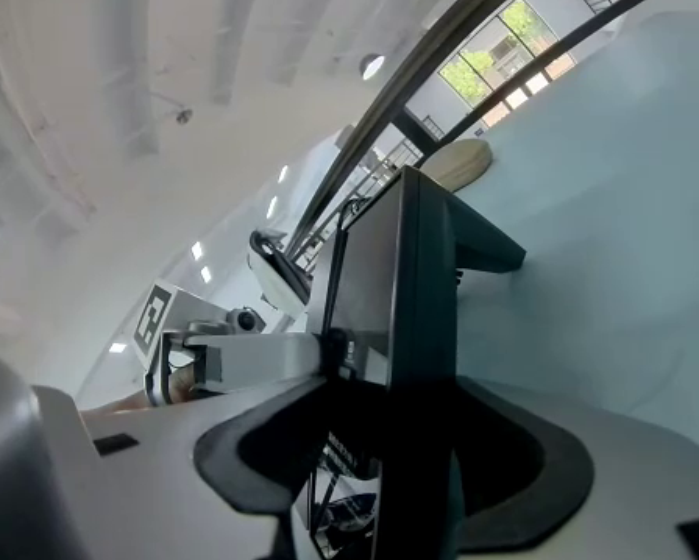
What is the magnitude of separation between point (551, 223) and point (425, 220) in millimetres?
130

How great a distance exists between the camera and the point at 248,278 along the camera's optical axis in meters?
5.678

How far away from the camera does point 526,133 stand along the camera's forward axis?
9.93 inches

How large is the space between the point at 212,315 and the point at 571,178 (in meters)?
0.336

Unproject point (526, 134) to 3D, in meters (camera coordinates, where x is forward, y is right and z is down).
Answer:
(0.249, 0.254, -0.215)

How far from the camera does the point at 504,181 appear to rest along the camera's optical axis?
232mm

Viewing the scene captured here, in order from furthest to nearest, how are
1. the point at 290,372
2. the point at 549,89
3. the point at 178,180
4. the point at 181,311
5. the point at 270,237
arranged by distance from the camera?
the point at 178,180 → the point at 270,237 → the point at 549,89 → the point at 181,311 → the point at 290,372

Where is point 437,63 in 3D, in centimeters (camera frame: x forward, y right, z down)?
(42.8, 20.0, -54.7)

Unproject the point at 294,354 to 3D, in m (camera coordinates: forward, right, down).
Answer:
(0.117, -0.028, 0.037)

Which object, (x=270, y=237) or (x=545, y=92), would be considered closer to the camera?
(x=545, y=92)

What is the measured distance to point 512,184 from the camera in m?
0.215

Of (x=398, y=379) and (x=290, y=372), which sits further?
(x=290, y=372)

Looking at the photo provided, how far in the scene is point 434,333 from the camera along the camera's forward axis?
93 mm

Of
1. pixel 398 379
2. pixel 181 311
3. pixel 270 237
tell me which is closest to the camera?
pixel 398 379

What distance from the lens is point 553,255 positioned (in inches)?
4.93

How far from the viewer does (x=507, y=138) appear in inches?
11.65

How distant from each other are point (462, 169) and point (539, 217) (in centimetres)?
17.9

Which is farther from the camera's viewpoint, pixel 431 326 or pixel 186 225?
pixel 186 225

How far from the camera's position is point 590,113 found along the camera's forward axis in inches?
5.64

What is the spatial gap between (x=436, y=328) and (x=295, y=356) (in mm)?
69

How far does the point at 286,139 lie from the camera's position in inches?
168.79

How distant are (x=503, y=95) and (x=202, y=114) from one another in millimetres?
4399

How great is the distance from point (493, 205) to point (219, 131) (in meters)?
4.578
